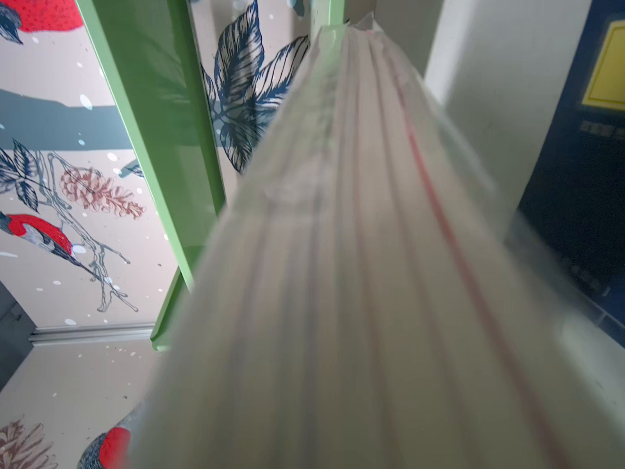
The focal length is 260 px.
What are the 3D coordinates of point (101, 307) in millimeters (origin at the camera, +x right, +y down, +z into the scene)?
(-639, 208, 853)

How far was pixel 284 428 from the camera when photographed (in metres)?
0.107

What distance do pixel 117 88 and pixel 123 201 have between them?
0.572m

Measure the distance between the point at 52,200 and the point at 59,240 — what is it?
113 millimetres

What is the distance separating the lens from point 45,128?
1.865 ft

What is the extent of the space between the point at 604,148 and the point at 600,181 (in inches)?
0.54

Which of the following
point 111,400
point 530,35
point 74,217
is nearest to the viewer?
point 530,35

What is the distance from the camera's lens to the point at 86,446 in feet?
2.247

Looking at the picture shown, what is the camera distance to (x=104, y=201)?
0.664m

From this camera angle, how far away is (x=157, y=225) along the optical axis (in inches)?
27.85

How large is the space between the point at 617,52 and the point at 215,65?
566 mm

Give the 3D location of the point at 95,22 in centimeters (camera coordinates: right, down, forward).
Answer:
(-13.2, -12.2, 16.9)

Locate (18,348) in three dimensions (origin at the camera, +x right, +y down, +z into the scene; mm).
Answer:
(-850, 310, 833)

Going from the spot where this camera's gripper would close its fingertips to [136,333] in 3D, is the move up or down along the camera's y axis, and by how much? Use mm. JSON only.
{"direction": "down", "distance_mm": 246}

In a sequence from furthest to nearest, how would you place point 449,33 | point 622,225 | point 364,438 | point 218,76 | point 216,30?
point 218,76 > point 216,30 > point 449,33 > point 622,225 > point 364,438

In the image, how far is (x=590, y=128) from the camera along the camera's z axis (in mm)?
112

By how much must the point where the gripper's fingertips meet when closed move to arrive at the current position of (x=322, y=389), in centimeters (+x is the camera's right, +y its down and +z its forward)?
(-0.1, 1.1, 1.6)

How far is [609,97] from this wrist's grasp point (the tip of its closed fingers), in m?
0.161

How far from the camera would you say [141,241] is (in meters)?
0.733

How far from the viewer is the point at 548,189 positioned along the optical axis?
13.6 centimetres

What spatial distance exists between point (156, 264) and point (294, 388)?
0.791 meters

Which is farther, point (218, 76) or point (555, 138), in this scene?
point (218, 76)

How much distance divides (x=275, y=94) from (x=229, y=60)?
0.321 feet

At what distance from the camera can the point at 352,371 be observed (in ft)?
0.371

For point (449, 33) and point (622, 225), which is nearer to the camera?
point (622, 225)

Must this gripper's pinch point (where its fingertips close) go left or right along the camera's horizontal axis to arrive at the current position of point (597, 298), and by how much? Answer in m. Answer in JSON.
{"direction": "right", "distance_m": 0.130}
